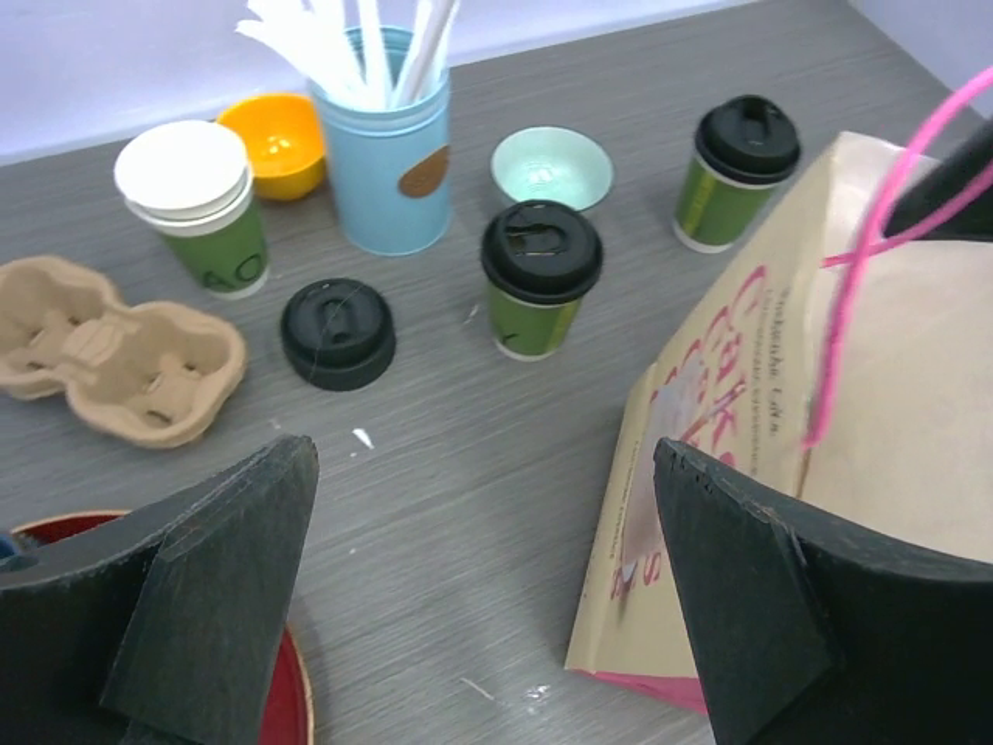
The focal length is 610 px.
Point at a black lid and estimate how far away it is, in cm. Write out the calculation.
Location: (335, 326)
Opposite edges: (281, 335), (394, 335)
Span in the image = 394 - 281 = 113 px
Actual span ≈ 8.6 cm
Distance from the camera = focal length × actual span / span in the image = 610 × 8.6 / 113 = 46.4 cm
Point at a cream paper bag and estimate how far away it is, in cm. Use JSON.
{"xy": [730, 387], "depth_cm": 26.1}
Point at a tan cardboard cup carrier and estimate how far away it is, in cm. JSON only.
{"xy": [146, 373], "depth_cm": 46.0}
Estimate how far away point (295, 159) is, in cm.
58.8
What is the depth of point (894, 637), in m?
0.06
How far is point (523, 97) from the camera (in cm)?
68.1
